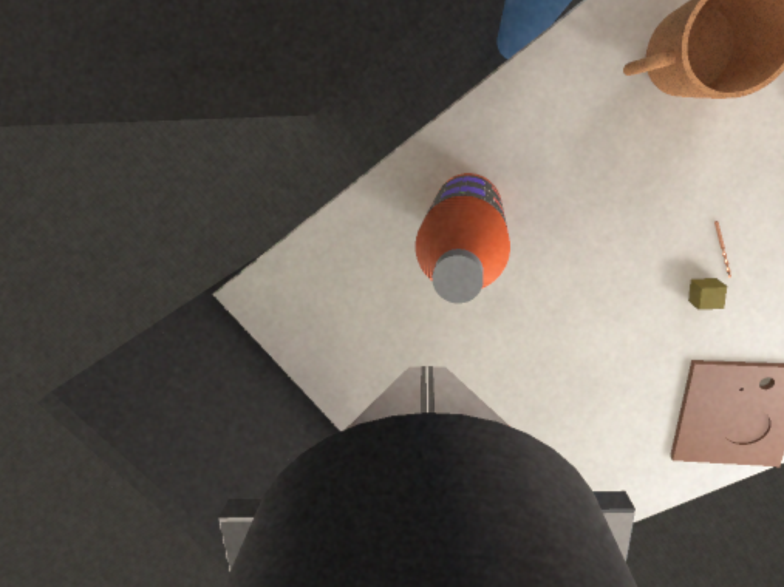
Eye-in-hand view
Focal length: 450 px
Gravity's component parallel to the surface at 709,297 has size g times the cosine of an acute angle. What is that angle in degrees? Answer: 89
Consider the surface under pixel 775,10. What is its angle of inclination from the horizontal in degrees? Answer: 89
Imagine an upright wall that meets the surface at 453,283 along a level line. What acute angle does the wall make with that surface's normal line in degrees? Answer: 0
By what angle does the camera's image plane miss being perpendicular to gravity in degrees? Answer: 25
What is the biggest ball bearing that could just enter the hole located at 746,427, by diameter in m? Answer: 0.05
